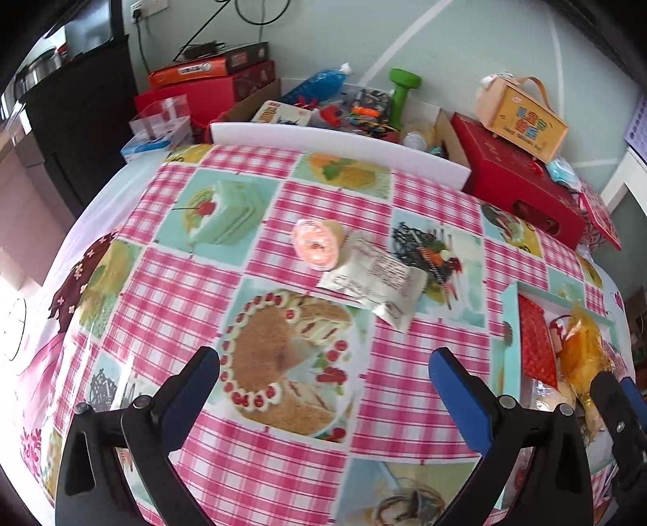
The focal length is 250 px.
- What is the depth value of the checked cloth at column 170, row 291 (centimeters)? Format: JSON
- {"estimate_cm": 20.4}
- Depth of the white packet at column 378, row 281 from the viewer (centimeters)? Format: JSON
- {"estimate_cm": 20.6}
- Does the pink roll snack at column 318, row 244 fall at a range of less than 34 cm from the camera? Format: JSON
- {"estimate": true}
